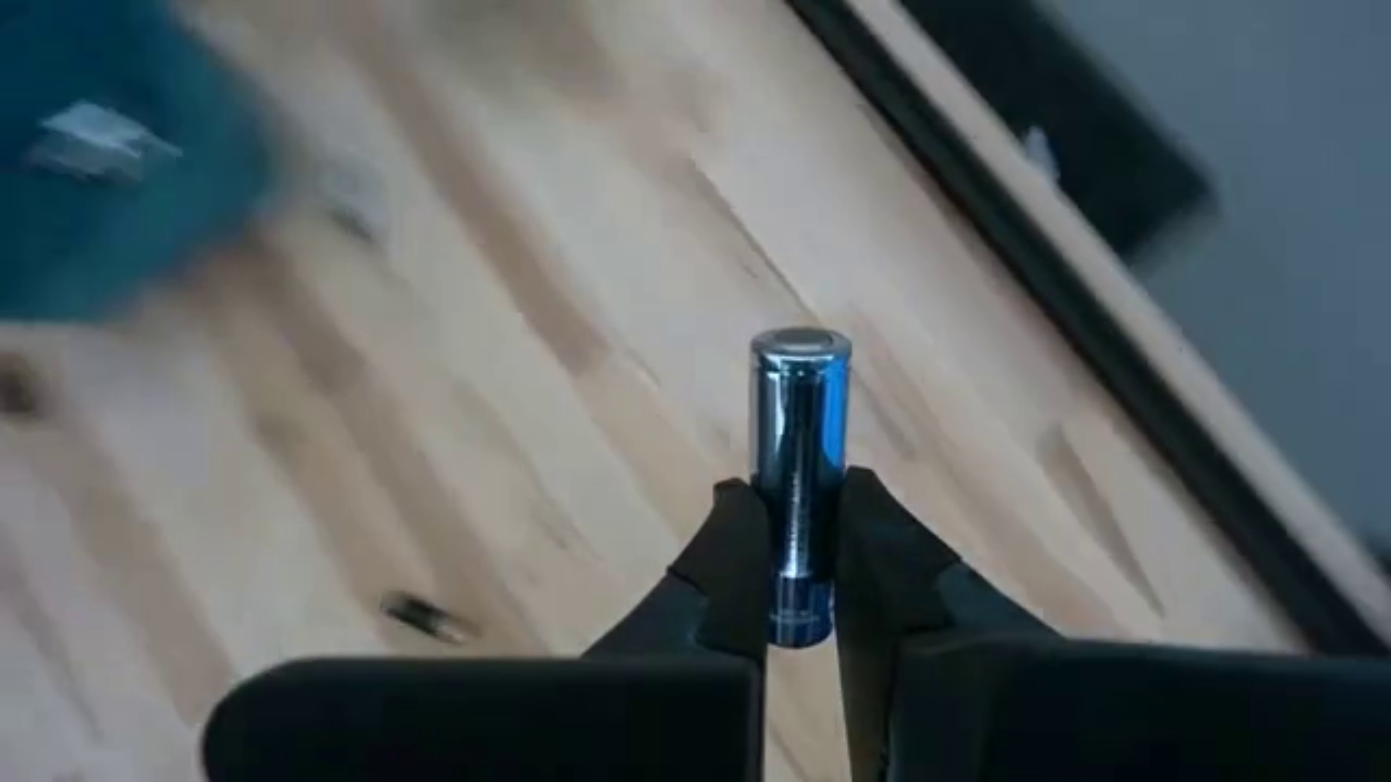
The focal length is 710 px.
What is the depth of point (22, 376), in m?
0.447
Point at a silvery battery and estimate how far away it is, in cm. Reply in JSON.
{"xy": [798, 435], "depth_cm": 9.3}
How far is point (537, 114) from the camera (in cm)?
41.5
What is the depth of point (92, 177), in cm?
43.0
